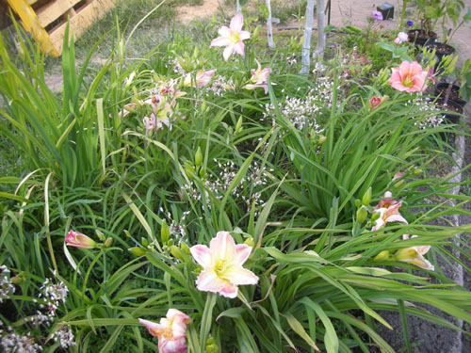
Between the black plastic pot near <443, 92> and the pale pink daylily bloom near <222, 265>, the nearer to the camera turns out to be the pale pink daylily bloom.
